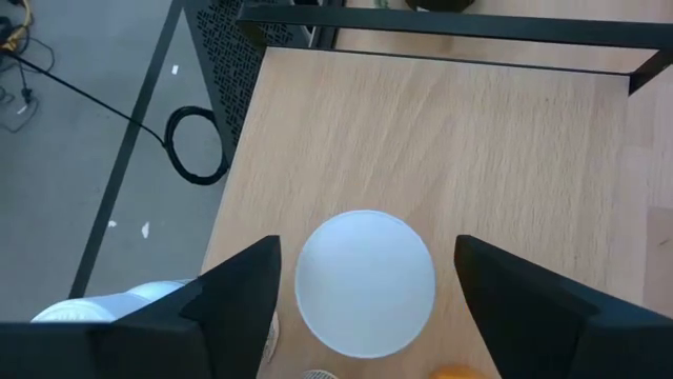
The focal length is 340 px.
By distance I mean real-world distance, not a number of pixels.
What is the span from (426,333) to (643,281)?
22.3 cm

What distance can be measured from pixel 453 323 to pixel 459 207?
53mm

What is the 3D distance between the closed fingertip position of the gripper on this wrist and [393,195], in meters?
0.07

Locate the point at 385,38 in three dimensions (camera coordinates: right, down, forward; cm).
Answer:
(4.9, -16.3, 35.9)

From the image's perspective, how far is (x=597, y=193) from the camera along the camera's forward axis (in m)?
0.15

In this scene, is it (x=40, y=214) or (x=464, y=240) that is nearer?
(x=464, y=240)

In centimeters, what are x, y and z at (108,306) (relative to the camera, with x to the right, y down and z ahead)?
(-6.8, 3.3, 9.9)

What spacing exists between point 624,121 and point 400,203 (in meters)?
0.11

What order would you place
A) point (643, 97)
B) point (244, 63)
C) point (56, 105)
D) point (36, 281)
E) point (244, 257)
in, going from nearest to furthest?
point (244, 257) → point (643, 97) → point (244, 63) → point (36, 281) → point (56, 105)

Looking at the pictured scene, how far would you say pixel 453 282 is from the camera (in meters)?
0.16

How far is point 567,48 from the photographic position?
31.4 centimetres

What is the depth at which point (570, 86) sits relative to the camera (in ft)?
0.54

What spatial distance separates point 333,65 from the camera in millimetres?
197

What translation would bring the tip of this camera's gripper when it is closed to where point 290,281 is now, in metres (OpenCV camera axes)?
(-0.035, 0.026, 0.064)

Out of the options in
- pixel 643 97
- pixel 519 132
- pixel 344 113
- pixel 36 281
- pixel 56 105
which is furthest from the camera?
pixel 56 105

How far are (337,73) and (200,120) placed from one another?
127.7cm

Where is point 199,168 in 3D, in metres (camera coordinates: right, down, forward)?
(-0.528, -0.091, 1.280)

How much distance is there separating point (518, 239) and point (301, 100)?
0.441 ft

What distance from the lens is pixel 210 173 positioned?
1268 mm

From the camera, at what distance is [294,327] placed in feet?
0.55

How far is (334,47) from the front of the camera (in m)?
0.37

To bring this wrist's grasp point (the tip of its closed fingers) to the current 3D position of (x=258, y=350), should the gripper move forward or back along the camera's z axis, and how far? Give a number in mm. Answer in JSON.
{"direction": "back", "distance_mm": 23}

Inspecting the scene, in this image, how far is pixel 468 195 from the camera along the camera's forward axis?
165mm

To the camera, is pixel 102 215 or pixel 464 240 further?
pixel 102 215

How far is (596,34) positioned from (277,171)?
159 millimetres

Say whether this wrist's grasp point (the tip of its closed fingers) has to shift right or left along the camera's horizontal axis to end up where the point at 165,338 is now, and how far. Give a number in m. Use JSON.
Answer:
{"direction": "left", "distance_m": 0.035}

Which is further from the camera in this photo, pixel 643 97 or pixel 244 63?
pixel 244 63
